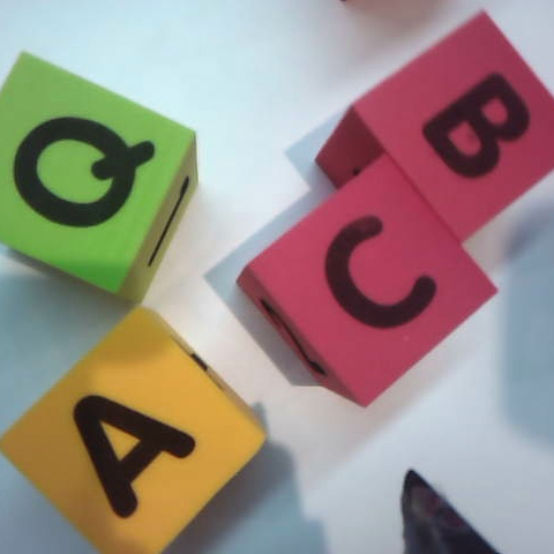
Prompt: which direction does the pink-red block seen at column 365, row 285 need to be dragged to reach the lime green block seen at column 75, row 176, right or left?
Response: left

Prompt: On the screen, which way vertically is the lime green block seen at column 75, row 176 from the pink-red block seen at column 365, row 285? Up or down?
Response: up

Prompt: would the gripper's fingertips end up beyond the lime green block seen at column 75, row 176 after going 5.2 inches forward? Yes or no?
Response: yes

